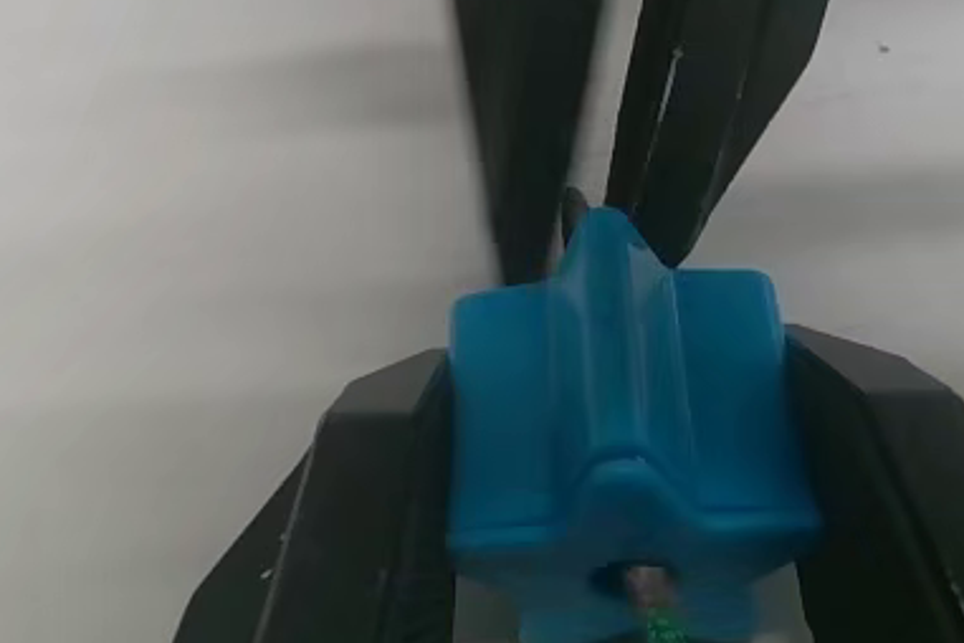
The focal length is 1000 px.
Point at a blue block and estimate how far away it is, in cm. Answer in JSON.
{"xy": [628, 451], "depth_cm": 7.2}
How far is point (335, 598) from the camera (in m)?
0.06
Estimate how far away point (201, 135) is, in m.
0.15
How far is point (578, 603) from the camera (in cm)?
8.3
